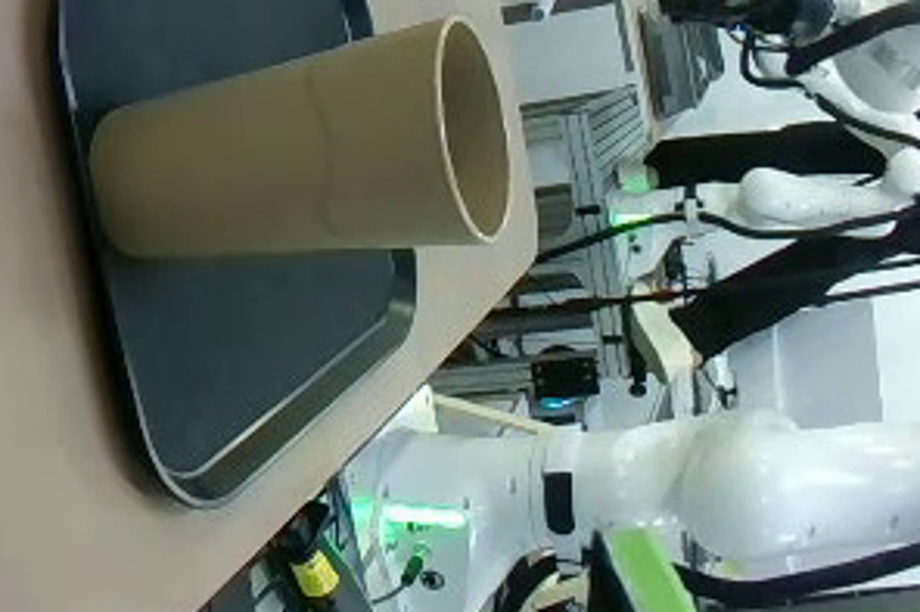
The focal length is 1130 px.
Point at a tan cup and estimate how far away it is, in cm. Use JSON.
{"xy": [299, 141], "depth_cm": 40.7}
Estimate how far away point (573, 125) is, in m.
2.475
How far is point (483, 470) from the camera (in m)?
0.958
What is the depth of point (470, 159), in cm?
45.5
